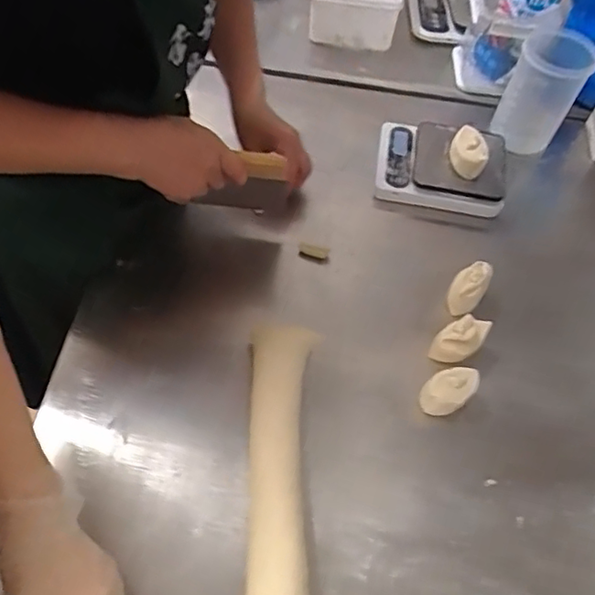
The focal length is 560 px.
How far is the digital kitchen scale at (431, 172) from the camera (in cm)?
78.9
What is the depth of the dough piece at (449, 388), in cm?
62.5
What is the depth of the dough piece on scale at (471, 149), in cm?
75.9
